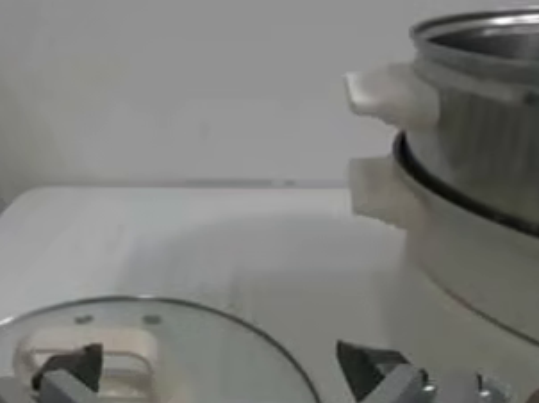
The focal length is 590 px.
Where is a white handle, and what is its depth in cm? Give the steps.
Pixel: (393, 97)
Edge pixels: (347, 96), (438, 96)
Size in the image = 438 - 347 = 91 px
Actual size ≈ 4.8 cm
Depth = focal length · actual size / size in the image = 590 · 4.8 / 91 = 31.1 cm
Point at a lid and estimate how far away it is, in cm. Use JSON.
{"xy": [191, 357], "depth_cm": 42.0}
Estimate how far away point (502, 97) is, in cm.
25.7
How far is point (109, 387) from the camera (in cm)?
35.5
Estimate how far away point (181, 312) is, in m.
0.469
